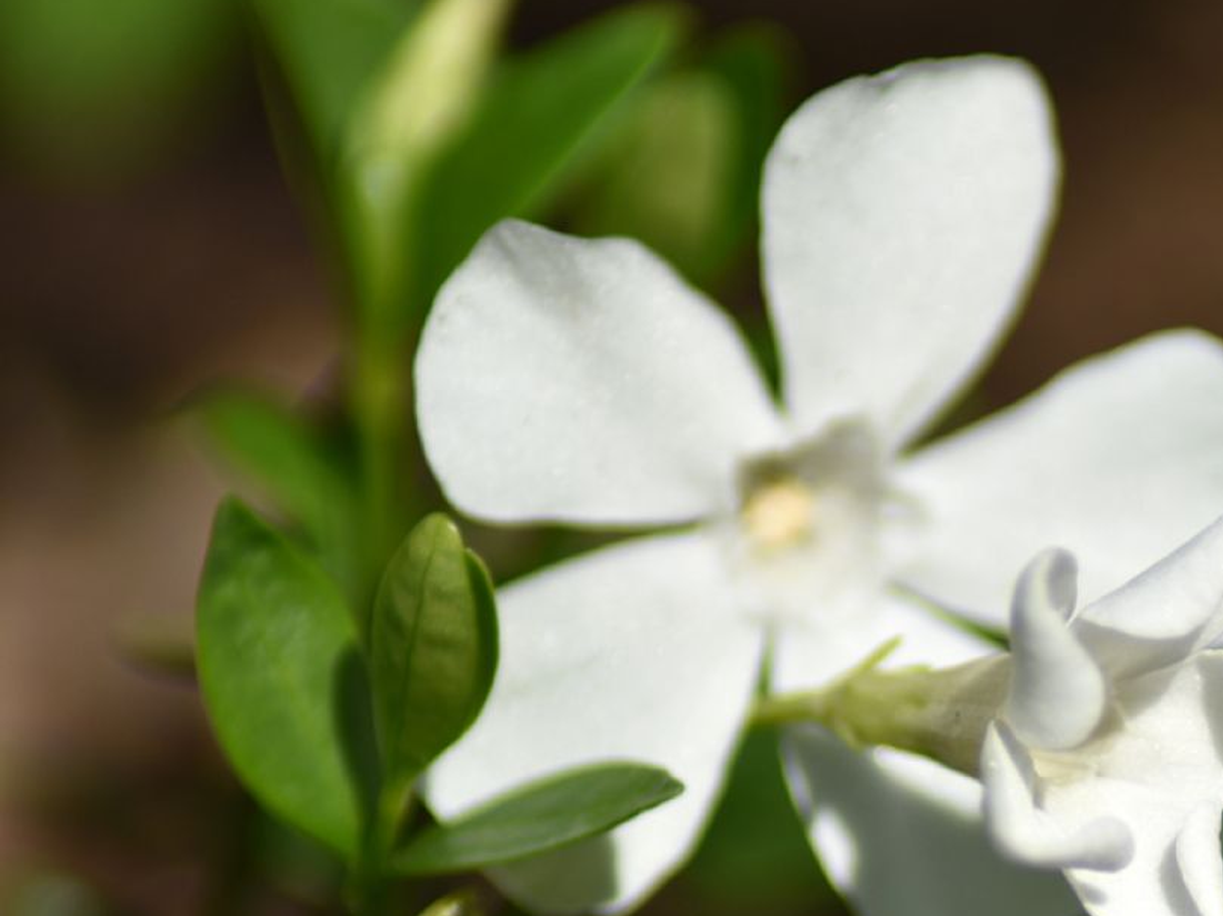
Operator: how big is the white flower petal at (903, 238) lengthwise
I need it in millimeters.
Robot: 13
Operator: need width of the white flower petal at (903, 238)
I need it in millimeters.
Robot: 9
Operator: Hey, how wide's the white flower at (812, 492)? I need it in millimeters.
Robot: 28
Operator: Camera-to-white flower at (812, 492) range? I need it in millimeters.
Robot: 103
